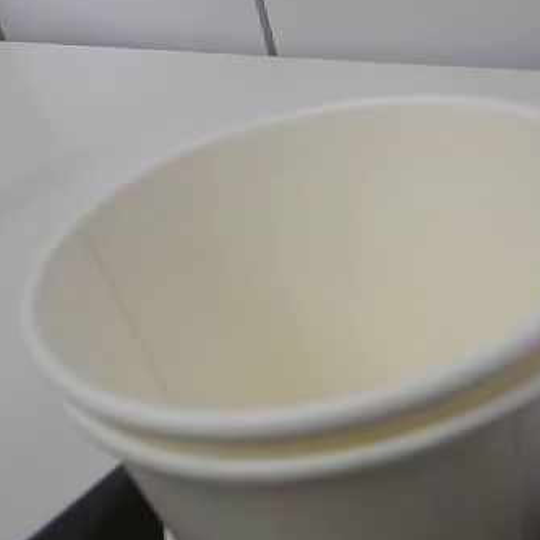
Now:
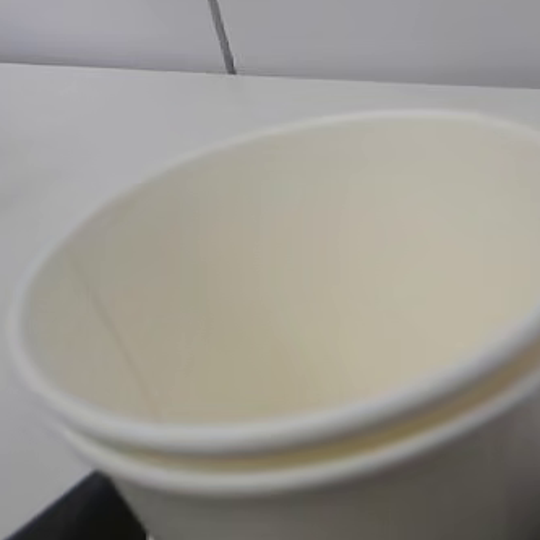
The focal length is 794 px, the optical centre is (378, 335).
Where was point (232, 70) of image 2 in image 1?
[273, 52]
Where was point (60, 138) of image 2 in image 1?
[95, 119]
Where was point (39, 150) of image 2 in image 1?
[74, 130]
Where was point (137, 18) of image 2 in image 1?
[173, 1]
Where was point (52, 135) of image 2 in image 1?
[87, 116]
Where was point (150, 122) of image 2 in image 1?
[182, 104]
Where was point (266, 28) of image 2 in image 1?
[301, 12]
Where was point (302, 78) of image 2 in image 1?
[335, 63]
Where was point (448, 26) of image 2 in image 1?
[483, 11]
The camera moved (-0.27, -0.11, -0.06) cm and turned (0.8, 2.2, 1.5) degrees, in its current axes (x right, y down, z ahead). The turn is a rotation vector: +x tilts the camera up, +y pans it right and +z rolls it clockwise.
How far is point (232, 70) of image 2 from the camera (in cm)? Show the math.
In image 1: (273, 52)
Lens distortion: small
Without the rotation = (273, 52) rotated by (-0.8, -2.2, -1.5) degrees = (235, 66)
Shift in y = 66 - 70 = -4 px, too small to triangulate
Depth ~ 48.8 cm
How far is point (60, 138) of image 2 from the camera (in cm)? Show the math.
In image 1: (95, 119)
Lens distortion: small
Without the rotation = (95, 119) rotated by (-0.8, -2.2, -1.5) degrees = (56, 136)
Shift in x = 56 - 60 = -4 px, too small to triangulate
Depth ~ 42.9 cm
